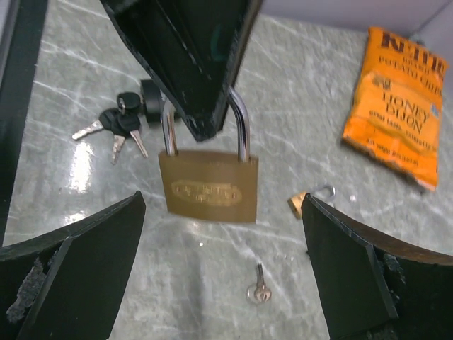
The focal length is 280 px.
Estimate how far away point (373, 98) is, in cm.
44.6
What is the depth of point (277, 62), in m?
0.456
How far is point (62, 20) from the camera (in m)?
0.381
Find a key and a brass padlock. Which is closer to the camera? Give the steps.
Key: at (107, 116), depth ≈ 34.5 cm
Brass padlock: at (209, 185), depth ≈ 17.9 cm
Compare the depths: 17.9 < 34.5
Closer: brass padlock
